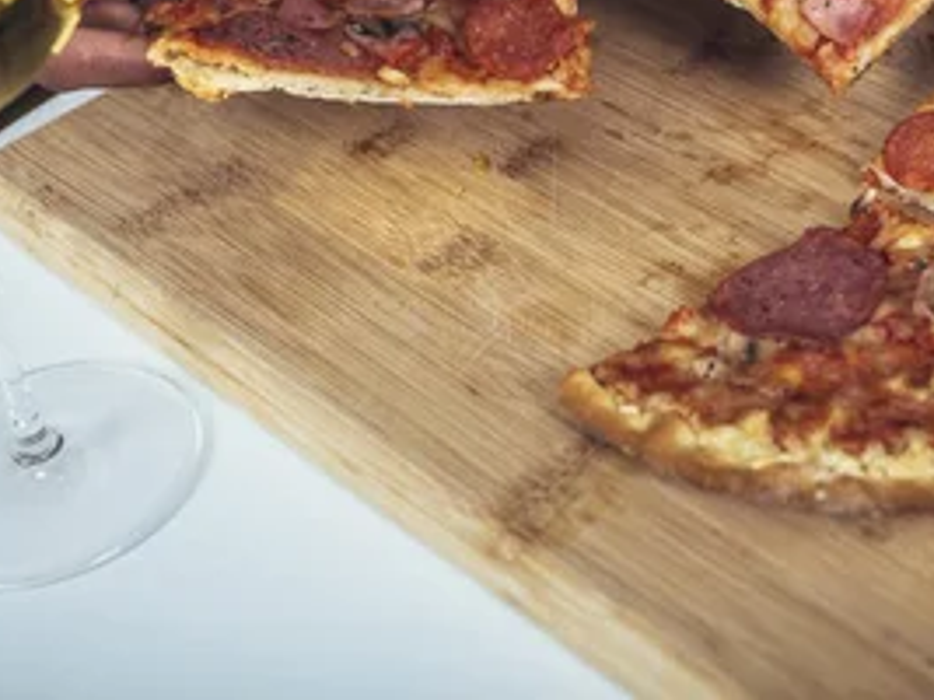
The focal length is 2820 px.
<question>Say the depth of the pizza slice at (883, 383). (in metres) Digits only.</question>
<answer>0.731</answer>
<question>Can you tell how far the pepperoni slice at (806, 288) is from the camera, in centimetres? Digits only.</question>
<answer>76.4</answer>
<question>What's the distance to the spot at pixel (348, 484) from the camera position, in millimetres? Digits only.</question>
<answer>745</answer>
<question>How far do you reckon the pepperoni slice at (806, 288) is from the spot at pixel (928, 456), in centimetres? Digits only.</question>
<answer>7.5</answer>
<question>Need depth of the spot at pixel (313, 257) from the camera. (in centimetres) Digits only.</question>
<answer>80.5</answer>
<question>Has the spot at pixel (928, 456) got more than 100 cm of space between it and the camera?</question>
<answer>no</answer>
